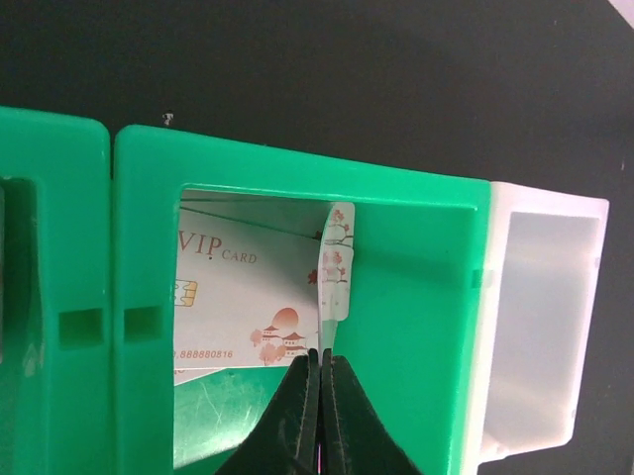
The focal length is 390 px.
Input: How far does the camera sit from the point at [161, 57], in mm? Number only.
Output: 138
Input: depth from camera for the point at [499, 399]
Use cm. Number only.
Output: 24.7
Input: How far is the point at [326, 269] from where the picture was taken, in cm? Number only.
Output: 16.3
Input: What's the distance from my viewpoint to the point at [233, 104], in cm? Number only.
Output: 15.6
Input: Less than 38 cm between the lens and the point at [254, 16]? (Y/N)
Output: Y
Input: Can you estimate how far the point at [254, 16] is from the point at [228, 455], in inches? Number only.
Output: 7.4
